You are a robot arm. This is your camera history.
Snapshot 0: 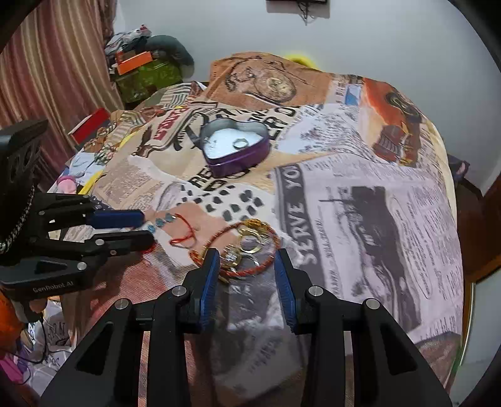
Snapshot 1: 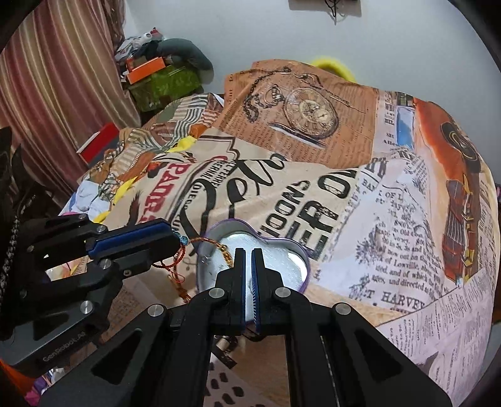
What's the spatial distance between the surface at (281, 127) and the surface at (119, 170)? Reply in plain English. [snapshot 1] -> Taking depth into account, the surface at (281, 127) and the surface at (119, 170) are 621 millimetres apart.
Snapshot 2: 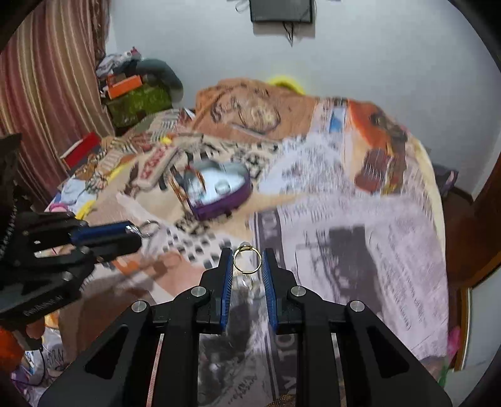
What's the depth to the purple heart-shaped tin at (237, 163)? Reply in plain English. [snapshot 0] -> The camera is separated from the purple heart-shaped tin at (237, 163) by 247 millimetres.
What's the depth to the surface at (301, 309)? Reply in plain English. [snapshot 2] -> The camera is separated from the surface at (301, 309) by 69 millimetres.
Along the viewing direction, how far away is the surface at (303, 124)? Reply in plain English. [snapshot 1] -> Looking through the camera, the surface at (303, 124) is about 363 millimetres away.
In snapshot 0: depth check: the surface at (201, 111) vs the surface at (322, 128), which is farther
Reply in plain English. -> Depth comparison of the surface at (201, 111) and the surface at (322, 128): the farther is the surface at (201, 111).
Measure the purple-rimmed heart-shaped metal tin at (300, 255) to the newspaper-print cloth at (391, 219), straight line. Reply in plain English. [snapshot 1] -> Measured in 3D, the distance from the purple-rimmed heart-shaped metal tin at (300, 255) to the newspaper-print cloth at (391, 219) is 123 millimetres.
